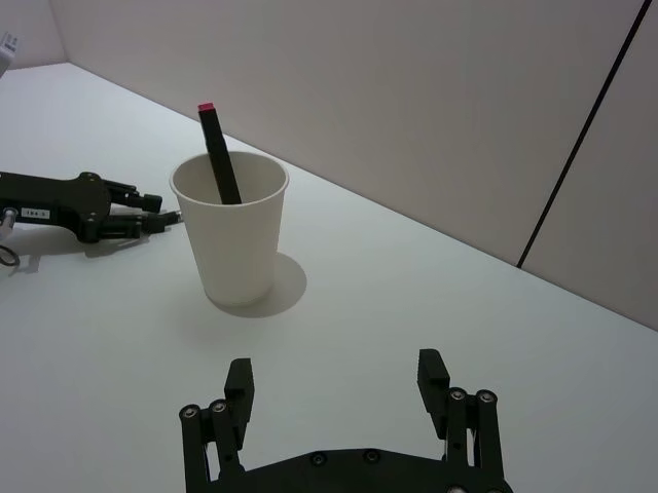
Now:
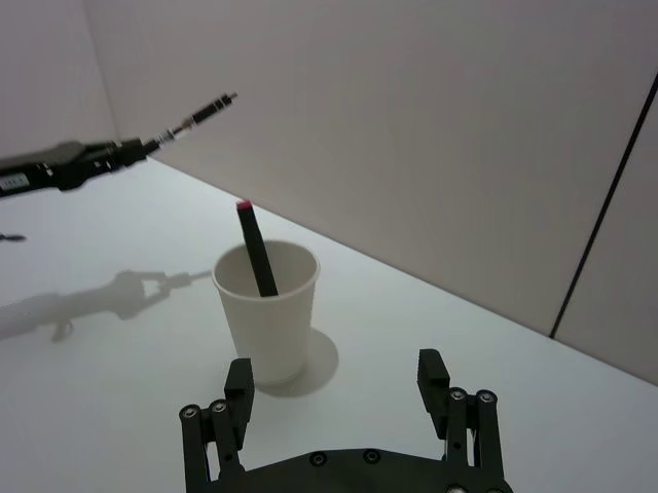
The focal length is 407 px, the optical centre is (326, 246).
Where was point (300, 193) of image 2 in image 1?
[269, 117]
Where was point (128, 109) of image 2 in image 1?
[75, 19]
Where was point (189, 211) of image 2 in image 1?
[148, 134]
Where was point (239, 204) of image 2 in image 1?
[200, 106]
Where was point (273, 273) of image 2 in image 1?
[237, 183]
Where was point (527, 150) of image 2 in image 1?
[514, 64]
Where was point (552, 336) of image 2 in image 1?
[519, 266]
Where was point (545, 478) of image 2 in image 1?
[506, 392]
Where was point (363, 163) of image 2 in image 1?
[338, 82]
